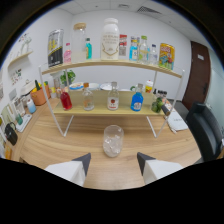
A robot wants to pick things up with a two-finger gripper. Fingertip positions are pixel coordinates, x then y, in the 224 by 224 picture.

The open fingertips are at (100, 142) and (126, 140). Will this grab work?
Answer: Yes

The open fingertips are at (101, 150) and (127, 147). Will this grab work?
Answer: No

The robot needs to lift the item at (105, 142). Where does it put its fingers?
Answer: [[100, 137], [126, 139]]

